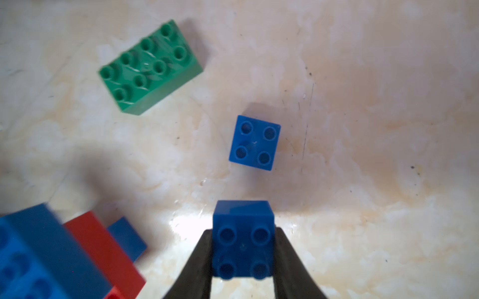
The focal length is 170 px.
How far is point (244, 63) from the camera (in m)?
0.137
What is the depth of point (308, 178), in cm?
14.0
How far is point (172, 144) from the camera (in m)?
0.139
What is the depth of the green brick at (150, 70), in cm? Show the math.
Real span ≈ 6.1 cm
Endpoints: (113, 96), (188, 44)
Span in pixels = √((188 - 113)² + (96 - 44)²) = 91 px
Depth = focal length × real span / span in pixels = 170 × 6.1 / 91 = 11.4 cm
